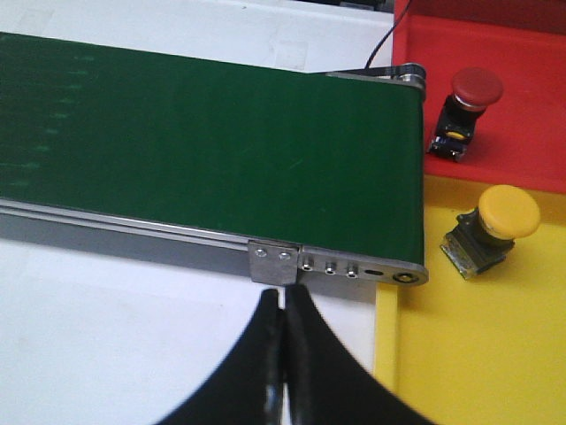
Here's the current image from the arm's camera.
Is the red button narrow enough to fit in the gripper, which opens to 2 centimeters?
Options: No | Yes
No
For moving the red button to the yellow tray at <470, 350>, state the direction in the image: up or down.
Options: down | up
down
Is it left or right that the red button needs to move in order to be horizontally centred in the image?
Options: right | left
left
right or left: to end up in the horizontal centre of the frame, which way does the yellow tray at <470, 350> move?
Options: right | left
left
